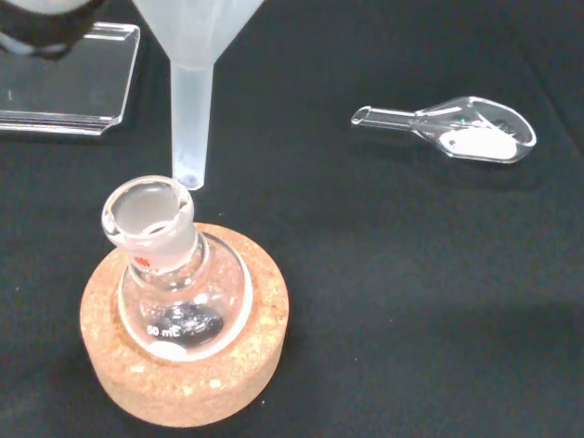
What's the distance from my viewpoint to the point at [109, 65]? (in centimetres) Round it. Estimated at 34cm.
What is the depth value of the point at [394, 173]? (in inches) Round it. 12in.
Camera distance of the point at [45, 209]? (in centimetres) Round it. I'd estimate 27cm.
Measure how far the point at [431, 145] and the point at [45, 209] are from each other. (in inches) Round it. Just about 8in.
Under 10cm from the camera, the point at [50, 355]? no
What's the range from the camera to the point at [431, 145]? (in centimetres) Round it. Depth: 33cm.
